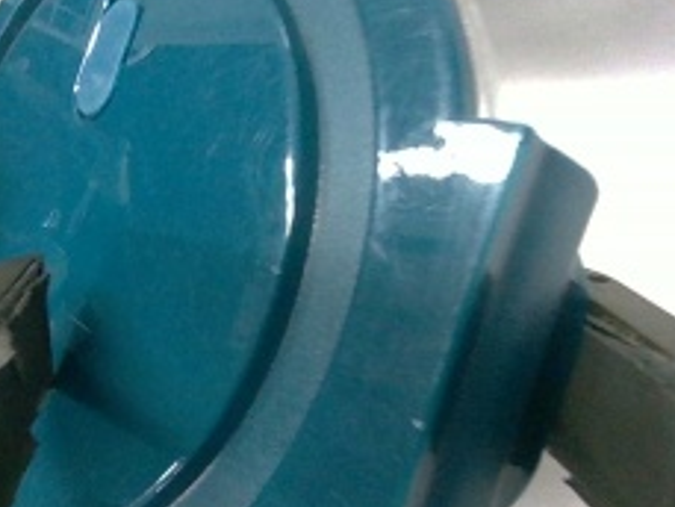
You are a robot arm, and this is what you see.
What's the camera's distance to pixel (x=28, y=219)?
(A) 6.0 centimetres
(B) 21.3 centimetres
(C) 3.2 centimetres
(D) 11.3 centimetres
D
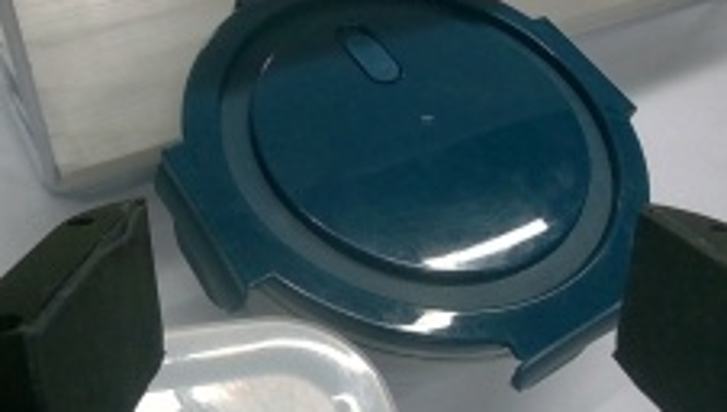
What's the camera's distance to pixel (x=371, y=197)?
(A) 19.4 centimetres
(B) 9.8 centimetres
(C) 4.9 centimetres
A
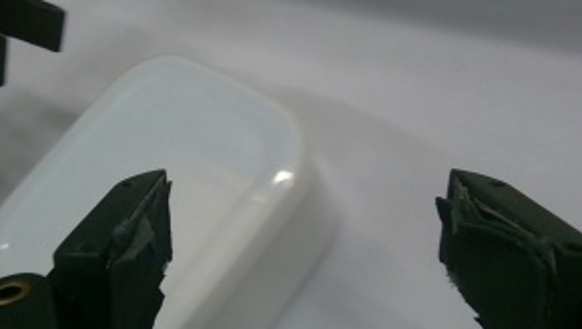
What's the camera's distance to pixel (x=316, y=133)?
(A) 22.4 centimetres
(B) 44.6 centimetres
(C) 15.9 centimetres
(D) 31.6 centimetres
A
